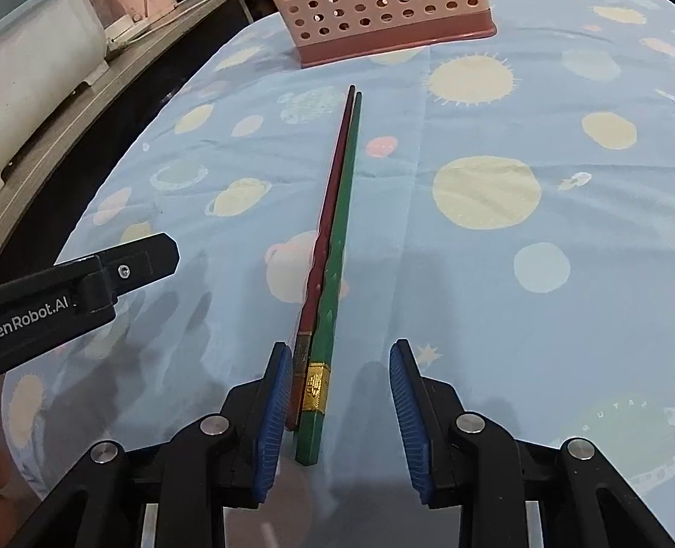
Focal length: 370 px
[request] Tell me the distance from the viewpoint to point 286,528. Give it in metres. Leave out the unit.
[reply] 0.113
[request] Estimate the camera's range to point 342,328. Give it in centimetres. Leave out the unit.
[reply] 15.3
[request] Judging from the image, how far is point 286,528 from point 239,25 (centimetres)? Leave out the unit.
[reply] 86.1
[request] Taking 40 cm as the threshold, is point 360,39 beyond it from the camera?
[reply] no
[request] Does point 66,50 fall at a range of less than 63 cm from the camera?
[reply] yes
